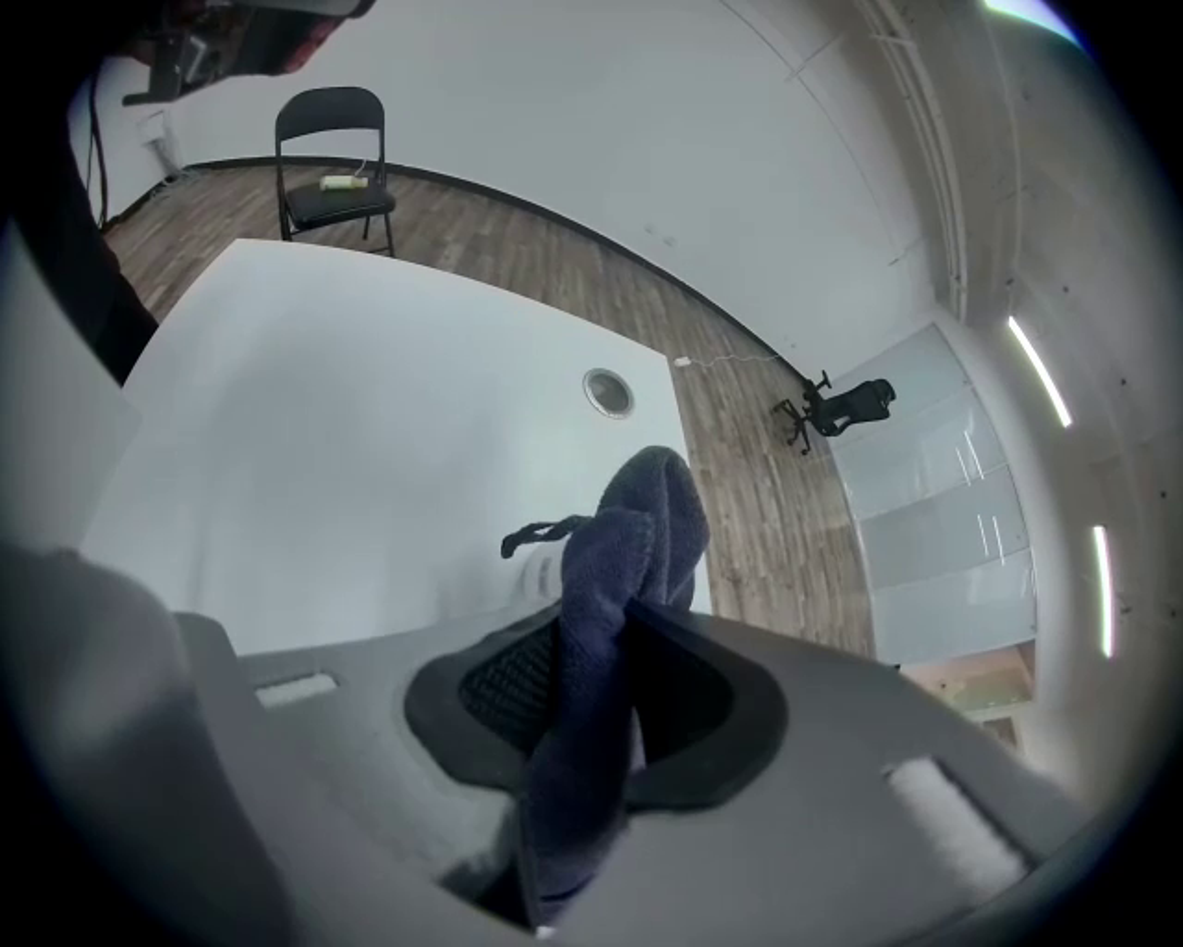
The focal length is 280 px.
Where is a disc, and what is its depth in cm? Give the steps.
Pixel: (609, 393)
Opposite edges: (587, 371), (629, 413)
Apparent size = sqrt((629 - 587)**2 + (413 - 371)**2) = 59 px
Actual size ~ 6.4 cm
Depth = focal length * actual size / apparent size = 280 * 6.4 / 59 = 30.4 cm
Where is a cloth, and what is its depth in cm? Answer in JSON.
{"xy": [651, 504], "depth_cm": 11.2}
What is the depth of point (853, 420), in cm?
199.1
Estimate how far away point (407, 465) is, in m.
0.17
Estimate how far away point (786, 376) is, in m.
3.23
